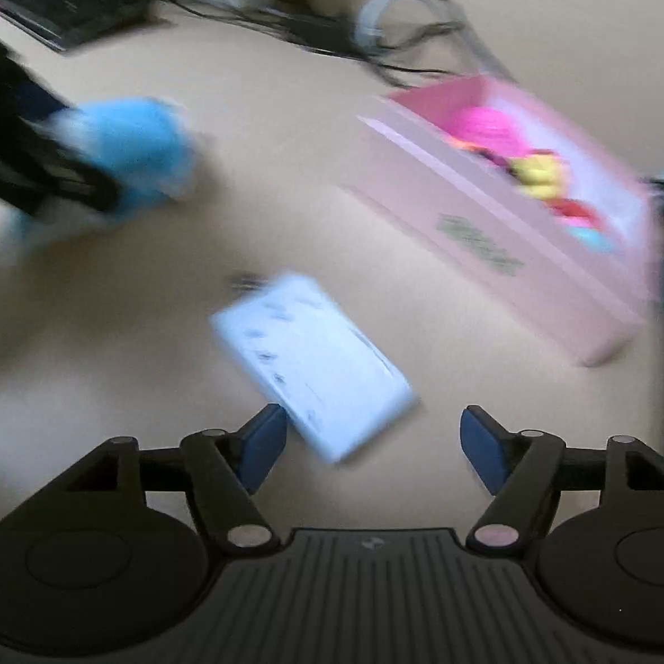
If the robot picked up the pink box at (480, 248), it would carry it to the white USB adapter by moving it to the left in the frame.
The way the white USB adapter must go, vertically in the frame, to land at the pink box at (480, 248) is up.
